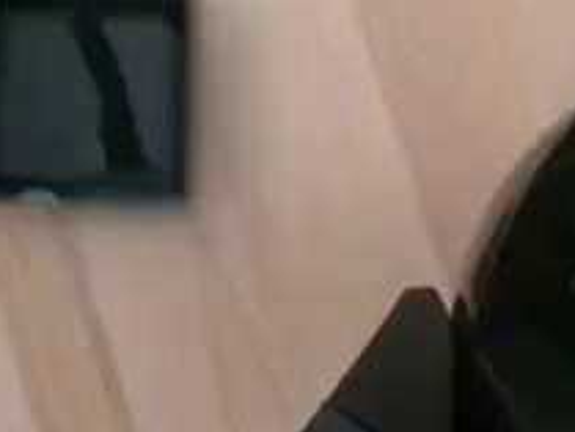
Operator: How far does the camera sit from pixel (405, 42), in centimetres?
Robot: 25.7cm.
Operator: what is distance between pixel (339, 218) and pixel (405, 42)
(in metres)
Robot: 0.055m.
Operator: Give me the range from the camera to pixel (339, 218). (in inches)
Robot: 10.0in.
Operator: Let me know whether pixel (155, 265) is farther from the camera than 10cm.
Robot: Yes.
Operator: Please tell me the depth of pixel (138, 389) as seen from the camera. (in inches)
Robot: 9.9in.
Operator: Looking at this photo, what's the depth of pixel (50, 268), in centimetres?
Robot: 25.3cm.
